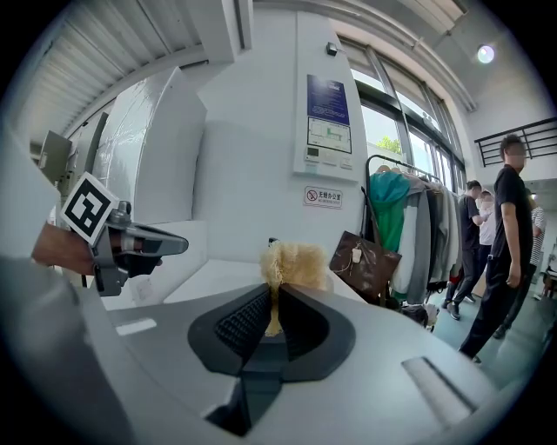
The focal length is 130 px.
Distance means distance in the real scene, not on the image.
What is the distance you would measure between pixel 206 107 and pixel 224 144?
1.196 ft

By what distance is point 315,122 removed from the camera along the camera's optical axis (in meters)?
0.698

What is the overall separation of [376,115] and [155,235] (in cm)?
216.3

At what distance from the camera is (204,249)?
0.678 metres

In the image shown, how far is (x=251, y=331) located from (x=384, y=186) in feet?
3.187

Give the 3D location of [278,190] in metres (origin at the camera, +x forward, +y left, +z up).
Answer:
(0.745, -0.009, 0.175)

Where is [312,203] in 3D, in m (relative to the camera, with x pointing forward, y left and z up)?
(0.762, -0.206, 0.103)

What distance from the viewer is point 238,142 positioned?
70.2 centimetres

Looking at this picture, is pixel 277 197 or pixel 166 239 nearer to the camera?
pixel 166 239

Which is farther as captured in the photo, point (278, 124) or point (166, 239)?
point (278, 124)

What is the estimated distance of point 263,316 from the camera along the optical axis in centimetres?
9.3

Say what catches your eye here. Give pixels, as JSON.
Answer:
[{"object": "windows", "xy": [395, 131]}]

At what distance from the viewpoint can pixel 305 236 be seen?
2.508 ft

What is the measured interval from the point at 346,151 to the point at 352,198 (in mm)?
302

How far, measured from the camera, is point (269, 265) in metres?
0.108

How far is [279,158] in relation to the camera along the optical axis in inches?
28.90

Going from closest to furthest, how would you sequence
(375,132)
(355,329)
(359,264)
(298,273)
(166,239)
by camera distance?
1. (355,329)
2. (298,273)
3. (166,239)
4. (359,264)
5. (375,132)

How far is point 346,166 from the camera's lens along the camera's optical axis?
71.8 centimetres
